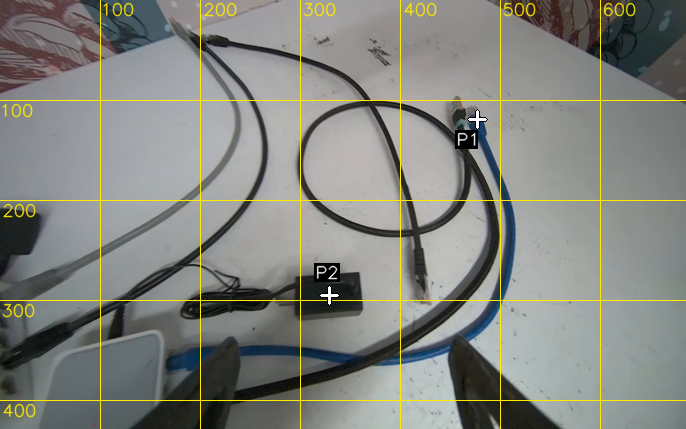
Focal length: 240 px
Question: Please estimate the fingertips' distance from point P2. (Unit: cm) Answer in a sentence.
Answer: The fingertips are 7.7 cm from point P2.

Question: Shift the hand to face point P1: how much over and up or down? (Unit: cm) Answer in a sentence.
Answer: It needs 16.9 cm to the right and 4.8 cm up.

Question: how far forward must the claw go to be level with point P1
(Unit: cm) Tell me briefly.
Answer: Approximately 24.4 cm.

